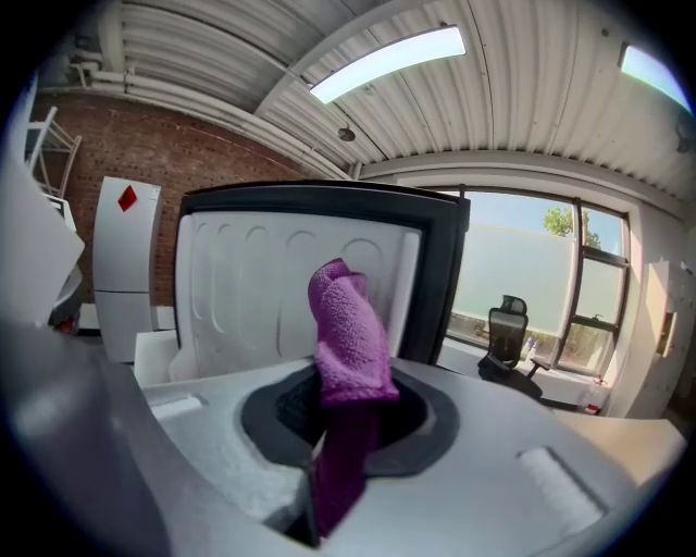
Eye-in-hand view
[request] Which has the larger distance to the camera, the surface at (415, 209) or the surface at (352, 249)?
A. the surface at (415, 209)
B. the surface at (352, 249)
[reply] B
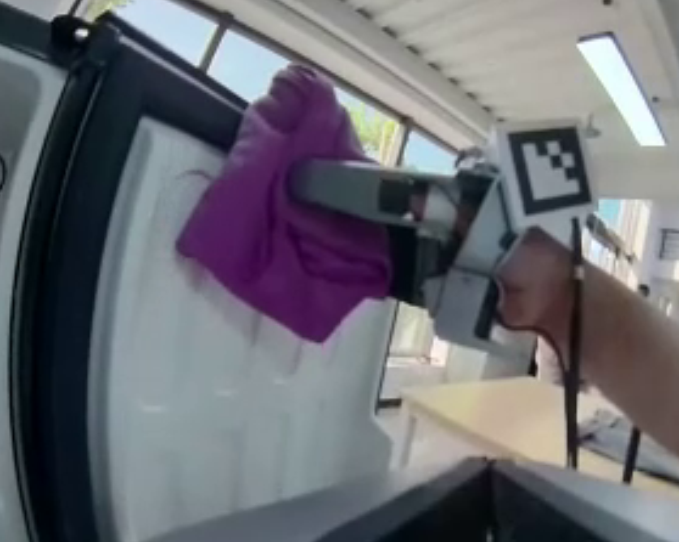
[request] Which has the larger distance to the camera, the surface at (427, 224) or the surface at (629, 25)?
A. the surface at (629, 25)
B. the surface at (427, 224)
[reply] A
